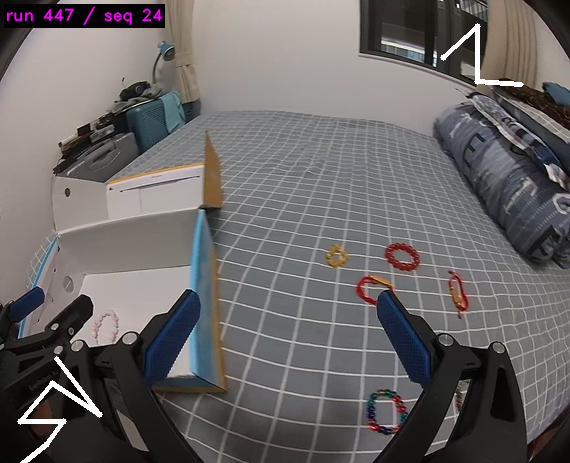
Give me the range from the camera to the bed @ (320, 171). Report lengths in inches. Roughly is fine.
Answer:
It's about 27 inches away.
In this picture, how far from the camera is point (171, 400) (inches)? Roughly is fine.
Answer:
7 inches or so.
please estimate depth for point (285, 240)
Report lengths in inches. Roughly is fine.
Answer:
Estimated at 17 inches.
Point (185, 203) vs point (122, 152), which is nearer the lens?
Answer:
Pretty sure it's point (185, 203).
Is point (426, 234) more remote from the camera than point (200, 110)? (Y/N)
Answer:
N
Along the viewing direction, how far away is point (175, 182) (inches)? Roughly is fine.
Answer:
That's 19 inches.
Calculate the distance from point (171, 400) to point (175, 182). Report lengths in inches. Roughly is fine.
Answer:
19 inches
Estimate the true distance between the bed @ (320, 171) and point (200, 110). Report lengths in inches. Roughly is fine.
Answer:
roughly 41 inches
